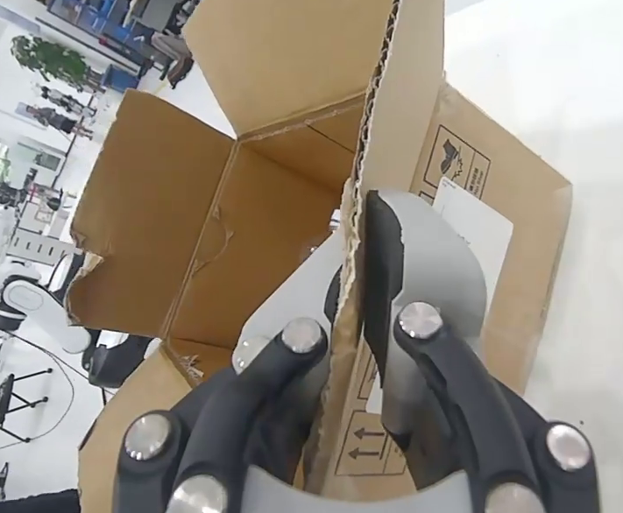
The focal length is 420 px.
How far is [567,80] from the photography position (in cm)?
31.9

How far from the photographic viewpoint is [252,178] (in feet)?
1.525

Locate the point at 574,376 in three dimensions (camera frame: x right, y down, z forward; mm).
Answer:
(175, 82, 265)

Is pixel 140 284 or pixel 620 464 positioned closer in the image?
pixel 620 464

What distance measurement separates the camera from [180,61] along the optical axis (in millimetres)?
4116

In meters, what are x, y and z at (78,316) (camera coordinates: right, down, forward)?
(-0.204, 0.051, 0.402)

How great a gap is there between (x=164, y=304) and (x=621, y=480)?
15.57 inches

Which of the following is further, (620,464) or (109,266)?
(109,266)

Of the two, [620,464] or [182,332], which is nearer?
[620,464]

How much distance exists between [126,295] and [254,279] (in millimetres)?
122

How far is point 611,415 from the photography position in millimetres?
242

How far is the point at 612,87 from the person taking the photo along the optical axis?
285mm

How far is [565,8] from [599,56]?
7.5 centimetres

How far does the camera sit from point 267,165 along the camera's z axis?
1.540ft

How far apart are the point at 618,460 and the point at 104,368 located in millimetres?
2349

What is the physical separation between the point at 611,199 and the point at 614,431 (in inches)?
6.13

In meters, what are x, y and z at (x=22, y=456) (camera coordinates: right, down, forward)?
(-2.758, 1.905, 4.426)

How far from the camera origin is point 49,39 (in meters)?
5.750

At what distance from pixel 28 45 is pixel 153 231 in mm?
6951

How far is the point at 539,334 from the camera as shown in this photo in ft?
0.952

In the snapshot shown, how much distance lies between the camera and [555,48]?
13.18 inches
